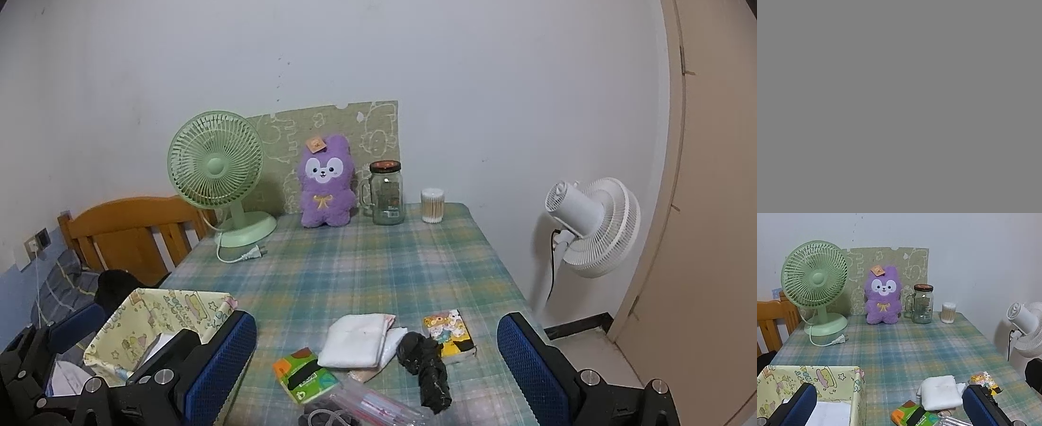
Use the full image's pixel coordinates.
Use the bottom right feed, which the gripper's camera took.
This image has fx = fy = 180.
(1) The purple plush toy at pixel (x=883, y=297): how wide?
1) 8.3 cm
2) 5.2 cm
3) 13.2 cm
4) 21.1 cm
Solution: 3) 13.2 cm
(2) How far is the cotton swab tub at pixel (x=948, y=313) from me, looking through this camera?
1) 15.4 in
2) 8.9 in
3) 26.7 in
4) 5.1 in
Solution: 3) 26.7 in
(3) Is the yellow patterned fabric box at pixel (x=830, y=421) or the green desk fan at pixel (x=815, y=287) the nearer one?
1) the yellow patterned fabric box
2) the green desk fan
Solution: 1) the yellow patterned fabric box
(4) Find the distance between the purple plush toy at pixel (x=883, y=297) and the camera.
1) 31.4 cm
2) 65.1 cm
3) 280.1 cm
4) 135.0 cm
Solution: 2) 65.1 cm
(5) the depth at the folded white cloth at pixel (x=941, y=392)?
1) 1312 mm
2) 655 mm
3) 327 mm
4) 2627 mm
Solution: 3) 327 mm
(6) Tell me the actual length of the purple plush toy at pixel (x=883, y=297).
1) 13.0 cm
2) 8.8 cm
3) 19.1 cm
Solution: 3) 19.1 cm
